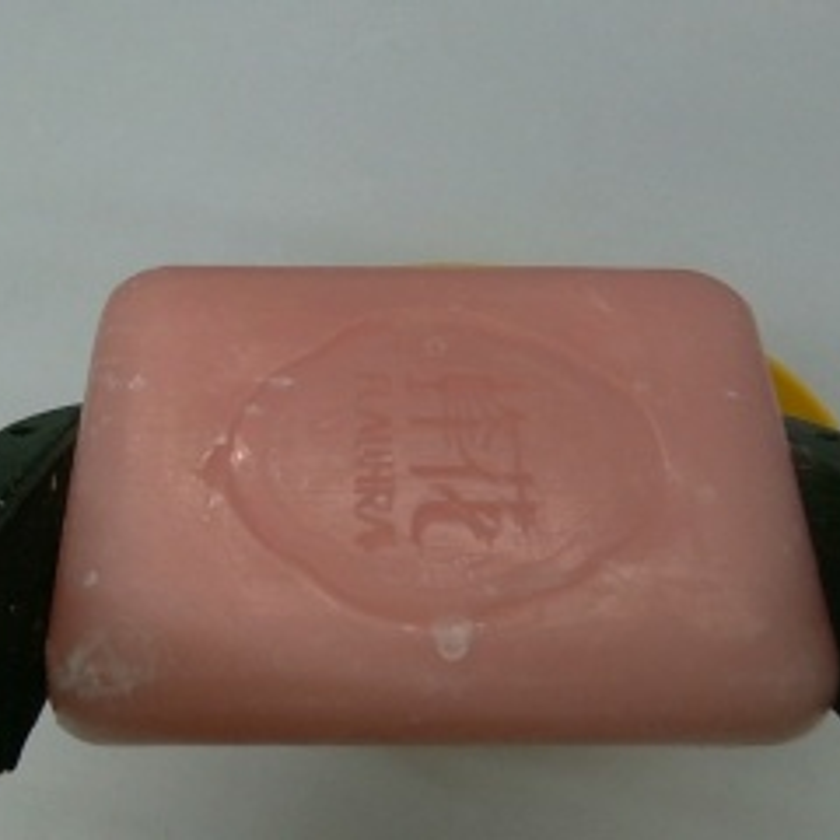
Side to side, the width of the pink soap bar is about 51 millimeters.
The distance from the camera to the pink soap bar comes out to 75 millimeters.
